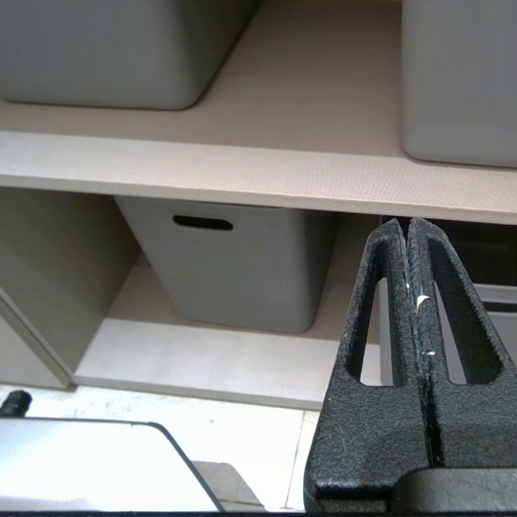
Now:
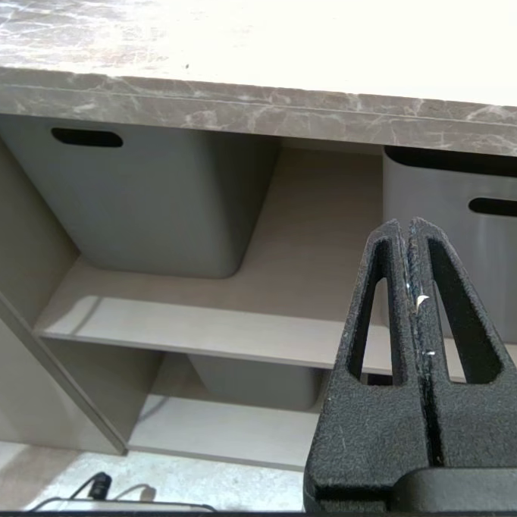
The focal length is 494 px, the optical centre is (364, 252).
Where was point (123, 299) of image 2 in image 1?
[32, 137]
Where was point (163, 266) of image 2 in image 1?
[89, 94]
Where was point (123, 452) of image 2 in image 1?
[70, 386]
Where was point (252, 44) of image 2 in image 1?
out of view
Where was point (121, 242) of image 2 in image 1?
[23, 48]
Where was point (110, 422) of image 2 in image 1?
[44, 339]
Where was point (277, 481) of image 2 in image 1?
[262, 420]
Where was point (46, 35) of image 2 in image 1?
out of view
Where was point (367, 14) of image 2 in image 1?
out of view
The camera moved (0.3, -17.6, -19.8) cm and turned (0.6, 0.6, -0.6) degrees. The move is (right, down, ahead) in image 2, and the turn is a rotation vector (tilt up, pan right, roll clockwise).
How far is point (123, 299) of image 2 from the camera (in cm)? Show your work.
Match in image 1: (32, 137)
Lens distortion: small
With the camera's turn undone = (32, 137) rotated by (-0.6, -0.6, 0.6) degrees = (26, 138)
Parallax in y = 138 − 299 = -161 px
Pixels from centre = 138 − 252 = -114 px
Depth = (focal length × move down − pixels from centre × move ahead) ÷ parallax = (494 × (-17.6) − (-114) × (-19.8)) ÷ (-161) = (-8694.4 − 2257.2) ÷ (-161) = -10951.6 ÷ (-161) = 68.0 cm
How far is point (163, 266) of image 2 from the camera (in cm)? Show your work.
Match in image 1: (89, 94)
Lens distortion: small
With the camera's turn undone = (89, 94) rotated by (-0.6, -0.6, 0.6) degrees = (85, 96)
Parallax in y = 96 − 266 = -170 px
Pixels from centre = 96 − 252 = -156 px
Depth = (focal length × move down − pixels from centre × move ahead) ÷ parallax = (494 × (-17.6) − (-156) × (-19.8)) ÷ (-170) = (-8694.4 − 3088.8) ÷ (-170) = -11783.2 ÷ (-170) = 69.3 cm
